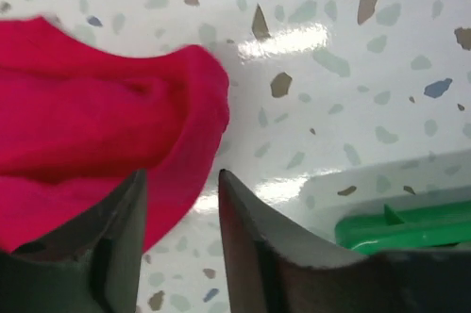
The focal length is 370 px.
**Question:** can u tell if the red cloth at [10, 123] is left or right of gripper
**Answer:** left

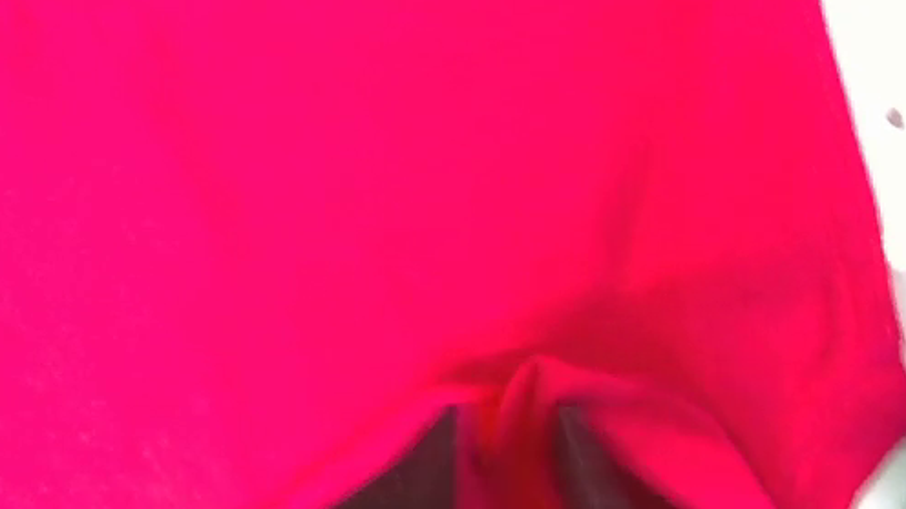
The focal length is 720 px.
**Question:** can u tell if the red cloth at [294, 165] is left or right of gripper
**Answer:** left

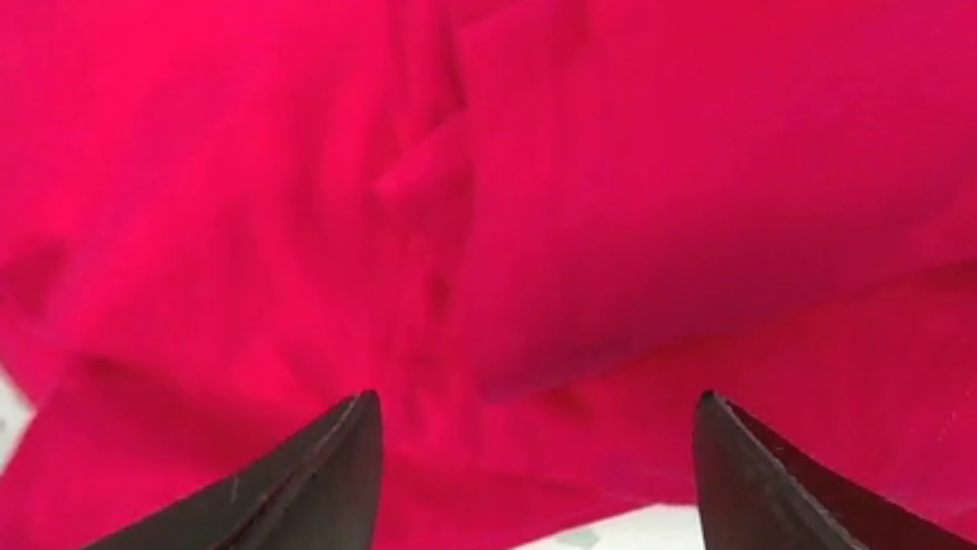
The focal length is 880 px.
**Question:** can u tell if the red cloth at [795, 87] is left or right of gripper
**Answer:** right

